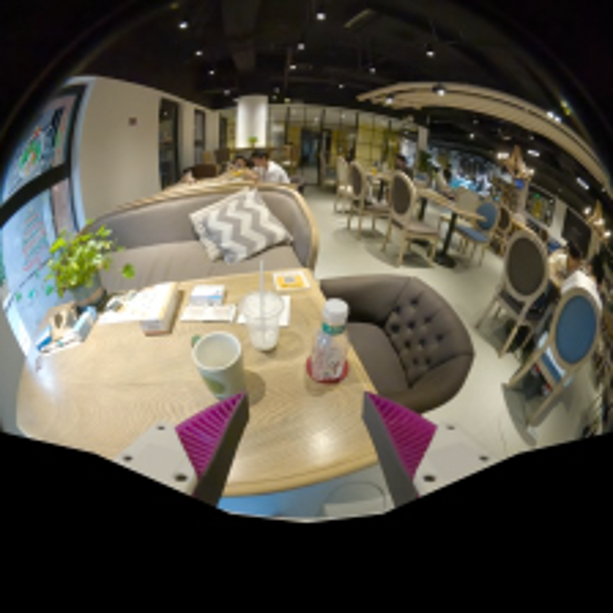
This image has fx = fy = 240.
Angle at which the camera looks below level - 39 degrees
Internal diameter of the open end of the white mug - 0.08 meters
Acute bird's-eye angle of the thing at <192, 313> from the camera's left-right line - 2 degrees
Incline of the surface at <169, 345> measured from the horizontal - 0 degrees
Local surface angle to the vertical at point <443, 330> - 29 degrees
